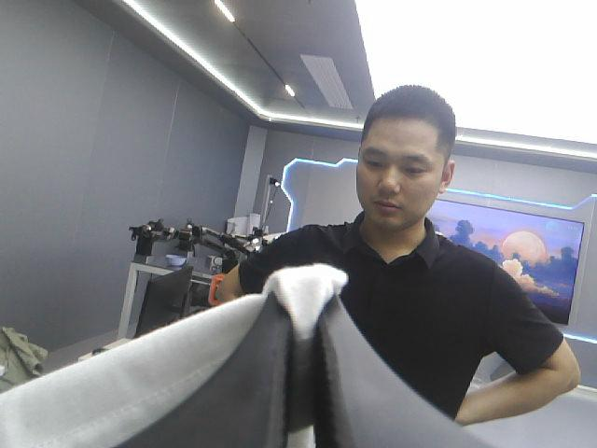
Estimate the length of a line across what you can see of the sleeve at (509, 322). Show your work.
Real size ≈ 10.6 cm
Endpoints: (488, 341), (532, 302)
Size in pixels = √((532 - 488)² + (341 - 302)²) = 59 px
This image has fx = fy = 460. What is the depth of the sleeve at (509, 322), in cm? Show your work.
Depth = focal length · real size / size in pixels = 460 · 10.6 / 59 = 82.6 cm
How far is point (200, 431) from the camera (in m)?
0.06
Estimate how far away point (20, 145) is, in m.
3.00
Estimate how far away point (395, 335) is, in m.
0.83
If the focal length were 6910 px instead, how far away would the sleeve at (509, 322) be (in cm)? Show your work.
Depth = focal length · real size / size in pixels = 6910 · 10.6 / 59 = 1241.5 cm
